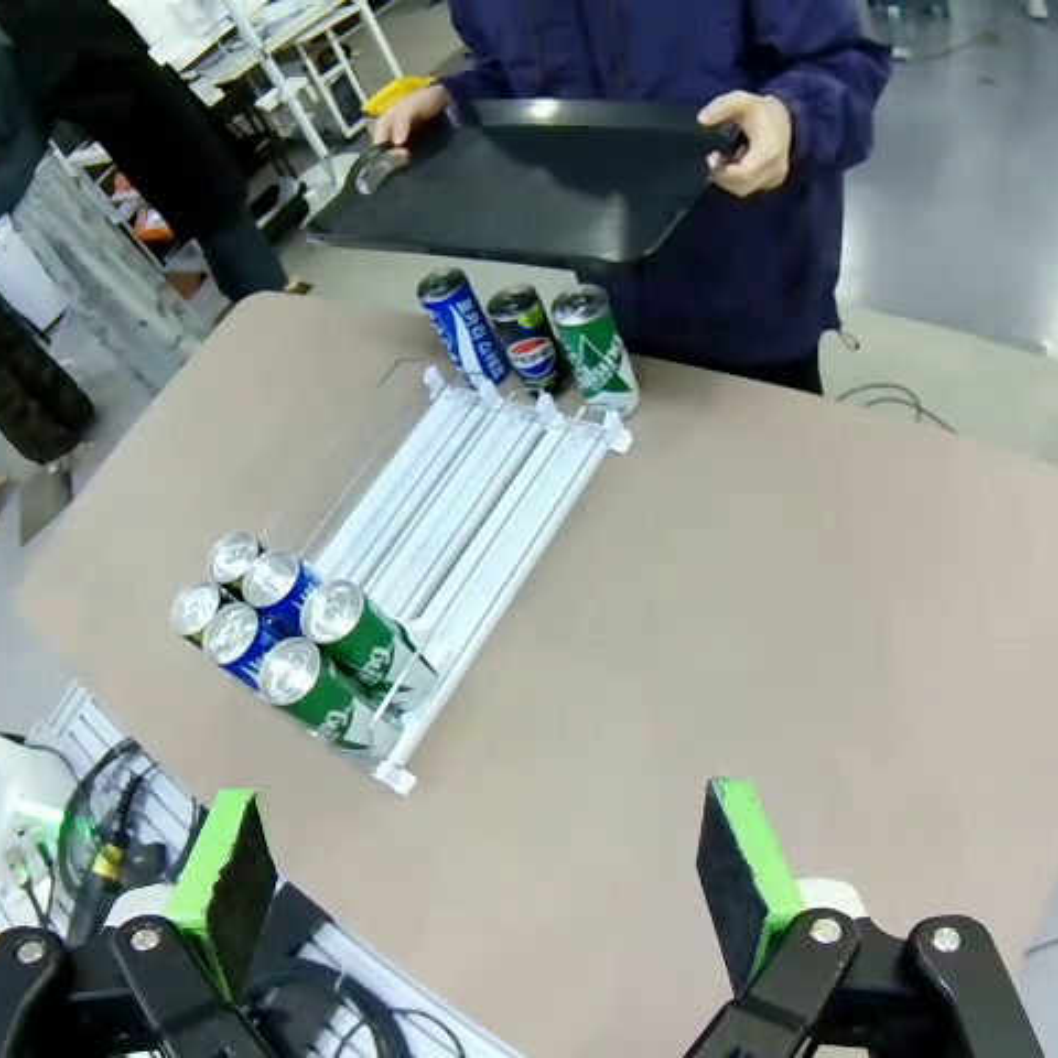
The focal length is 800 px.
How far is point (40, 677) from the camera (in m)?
2.323
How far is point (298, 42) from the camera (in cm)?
281.8
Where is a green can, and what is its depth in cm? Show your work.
Pixel: (355, 633)
Edges: (345, 669), (392, 620)
Apparent size = √((392 − 345)² + (669 − 620)²) = 68 px
Physical size ≈ 5.1 cm
Distance from the camera = focal length × physical size / apparent size = 800 × 5.1 / 68 = 60.0 cm
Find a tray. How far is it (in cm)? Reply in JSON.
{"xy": [536, 181], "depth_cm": 69.7}
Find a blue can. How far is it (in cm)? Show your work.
Pixel: (276, 585)
Edges: (263, 614), (308, 565)
Apparent size = √((308 − 263)² + (614 − 565)²) = 67 px
Physical size ≈ 5.1 cm
Distance from the camera = focal length × physical size / apparent size = 800 × 5.1 / 67 = 60.9 cm
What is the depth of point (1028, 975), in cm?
103.4
